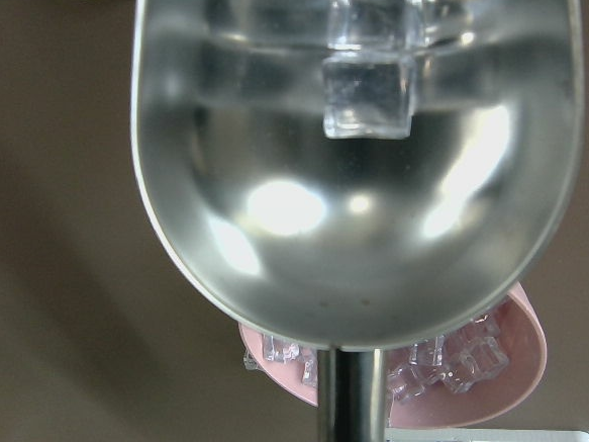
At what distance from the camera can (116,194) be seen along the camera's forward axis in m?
0.401

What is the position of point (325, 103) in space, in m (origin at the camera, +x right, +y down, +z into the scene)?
(0.010, -0.037, 0.149)

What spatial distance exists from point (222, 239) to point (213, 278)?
0.046ft

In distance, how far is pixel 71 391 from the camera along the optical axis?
670 millimetres

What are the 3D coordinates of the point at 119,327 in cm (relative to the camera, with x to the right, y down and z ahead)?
(-19.7, 12.0, 53.2)

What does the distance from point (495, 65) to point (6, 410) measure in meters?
0.902

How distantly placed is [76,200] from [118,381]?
30.6cm

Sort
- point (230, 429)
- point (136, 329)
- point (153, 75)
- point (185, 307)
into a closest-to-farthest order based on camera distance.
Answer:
point (153, 75), point (185, 307), point (136, 329), point (230, 429)

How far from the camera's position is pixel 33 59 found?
0.332m

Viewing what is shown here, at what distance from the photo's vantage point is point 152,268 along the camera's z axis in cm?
45.5

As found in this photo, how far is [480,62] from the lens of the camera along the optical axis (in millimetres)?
141

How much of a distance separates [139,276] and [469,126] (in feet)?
1.291

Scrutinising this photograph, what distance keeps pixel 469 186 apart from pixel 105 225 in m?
0.367

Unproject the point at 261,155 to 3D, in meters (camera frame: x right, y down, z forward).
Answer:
(-0.011, -0.021, 0.152)

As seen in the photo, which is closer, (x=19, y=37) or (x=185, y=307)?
(x=19, y=37)

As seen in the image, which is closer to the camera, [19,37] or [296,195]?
[296,195]

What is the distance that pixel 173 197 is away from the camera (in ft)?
0.441

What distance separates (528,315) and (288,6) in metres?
0.209

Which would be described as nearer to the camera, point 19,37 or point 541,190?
point 541,190

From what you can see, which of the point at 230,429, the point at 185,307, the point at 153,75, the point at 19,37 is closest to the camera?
the point at 153,75

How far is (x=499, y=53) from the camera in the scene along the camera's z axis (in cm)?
13.7

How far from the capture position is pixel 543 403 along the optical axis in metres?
0.454

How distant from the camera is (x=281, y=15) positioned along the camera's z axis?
0.149 metres
